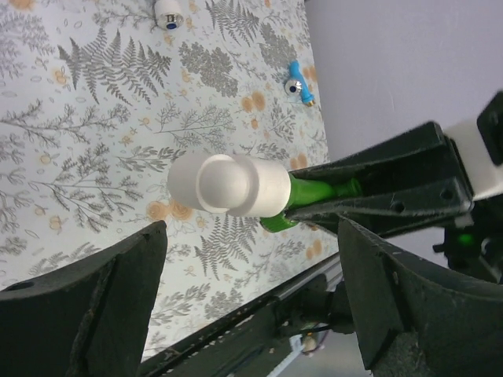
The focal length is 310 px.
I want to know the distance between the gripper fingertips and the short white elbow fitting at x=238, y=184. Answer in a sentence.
I'd put it at 2.6 cm.
